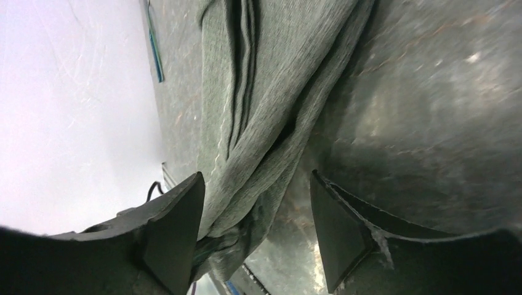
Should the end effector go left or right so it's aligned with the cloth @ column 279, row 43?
My answer: right.
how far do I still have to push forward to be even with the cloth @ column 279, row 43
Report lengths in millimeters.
About 72 mm along the axis.
